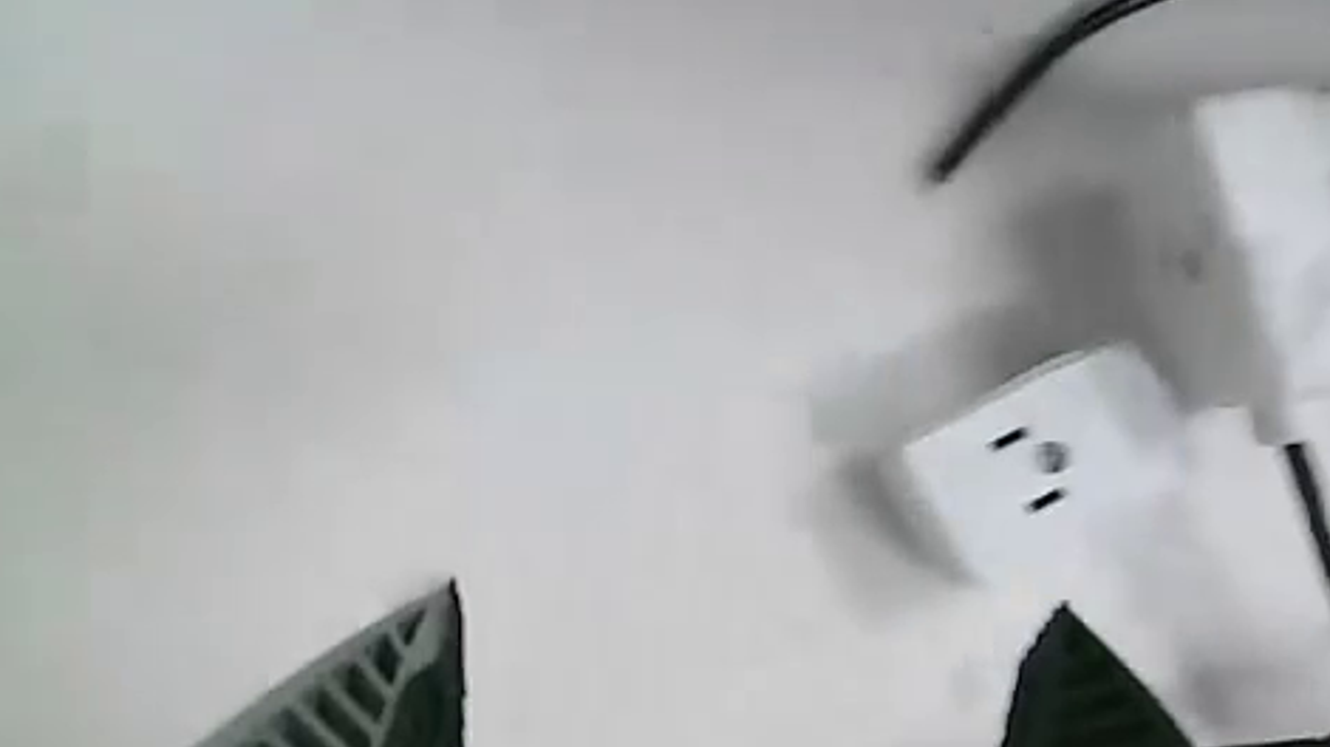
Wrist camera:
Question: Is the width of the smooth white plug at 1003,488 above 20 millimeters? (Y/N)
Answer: Y.

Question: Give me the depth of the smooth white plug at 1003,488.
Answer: Estimated at 251 millimeters.

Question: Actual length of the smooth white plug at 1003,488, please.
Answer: My estimate is 57 millimeters.

